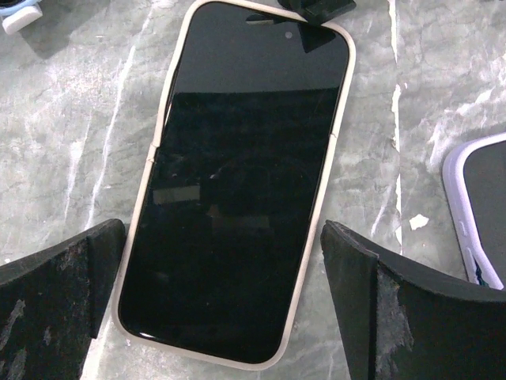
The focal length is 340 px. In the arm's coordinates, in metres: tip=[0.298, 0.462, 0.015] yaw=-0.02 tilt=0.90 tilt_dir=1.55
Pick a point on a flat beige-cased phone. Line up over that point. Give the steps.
Flat beige-cased phone: at (233, 182)
Spot straight below the gripper: (222, 231)
Offset right in the picture ≈ 0.006 m
Offset up in the picture ≈ 0.021 m
Picture right, in the arm's axes = (cos(yaw), sin(yaw)) = (cos(-0.02), sin(-0.02)) = (1.000, -0.020)
Picture up, in the arm's axes = (-sin(yaw), cos(yaw)) = (0.020, 1.000)
Move = offset right × picture right + offset up × picture up = 0.006 × (1.000, -0.020) + 0.021 × (0.020, 1.000) = (0.006, 0.021) m
New position = tip + move = (0.298, 0.462) + (0.006, 0.021) = (0.304, 0.483) m
Distance to move = √(0.006² + 0.021²) = 0.022 m
Lined up before moving (within 0.02 m)? 0.022 ≥ 0.02, so no
